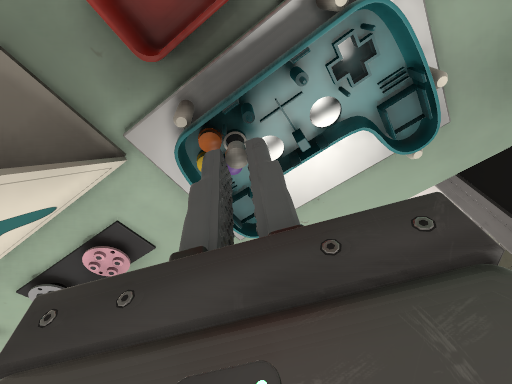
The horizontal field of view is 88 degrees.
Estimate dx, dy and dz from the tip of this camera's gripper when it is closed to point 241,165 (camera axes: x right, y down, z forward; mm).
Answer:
(2, 4, 0)

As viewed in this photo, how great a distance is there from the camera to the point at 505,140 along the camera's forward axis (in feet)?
0.711

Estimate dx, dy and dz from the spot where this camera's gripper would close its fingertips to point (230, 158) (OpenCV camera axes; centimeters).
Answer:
(-0.4, 0.0, -0.3)

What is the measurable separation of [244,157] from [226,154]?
0.010m

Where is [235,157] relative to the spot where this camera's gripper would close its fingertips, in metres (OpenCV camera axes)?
(-0.001, -0.001, -0.003)

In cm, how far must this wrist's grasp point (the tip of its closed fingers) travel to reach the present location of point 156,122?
6.5

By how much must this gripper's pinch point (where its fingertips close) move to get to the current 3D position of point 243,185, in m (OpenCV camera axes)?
(0.001, 0.014, 0.040)

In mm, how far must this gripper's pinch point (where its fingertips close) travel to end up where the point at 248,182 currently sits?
41

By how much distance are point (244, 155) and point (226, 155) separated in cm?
1.0

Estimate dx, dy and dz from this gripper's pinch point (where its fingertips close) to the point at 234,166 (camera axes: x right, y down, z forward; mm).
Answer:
(-2, 4, 0)

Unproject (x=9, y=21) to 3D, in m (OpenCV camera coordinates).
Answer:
(-0.131, -0.091, 0.140)

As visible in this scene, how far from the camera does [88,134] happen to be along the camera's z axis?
0.580 feet

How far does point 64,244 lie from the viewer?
0.237 metres

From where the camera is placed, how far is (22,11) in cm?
13.8

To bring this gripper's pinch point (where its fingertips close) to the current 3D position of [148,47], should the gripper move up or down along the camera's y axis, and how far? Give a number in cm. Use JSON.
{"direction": "up", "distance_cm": 5.9}

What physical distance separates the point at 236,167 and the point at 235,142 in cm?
1.5

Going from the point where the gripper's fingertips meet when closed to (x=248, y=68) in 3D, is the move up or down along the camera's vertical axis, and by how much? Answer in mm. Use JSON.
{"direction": "up", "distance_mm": 56}

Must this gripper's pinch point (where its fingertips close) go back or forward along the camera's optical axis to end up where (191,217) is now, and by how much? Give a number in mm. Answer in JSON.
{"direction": "back", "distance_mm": 49}

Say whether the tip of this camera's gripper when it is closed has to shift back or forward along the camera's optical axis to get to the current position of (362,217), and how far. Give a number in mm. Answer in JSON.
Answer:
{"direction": "back", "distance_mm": 87}

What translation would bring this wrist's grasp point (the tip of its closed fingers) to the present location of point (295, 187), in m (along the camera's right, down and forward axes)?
(0.043, 0.015, 0.065)
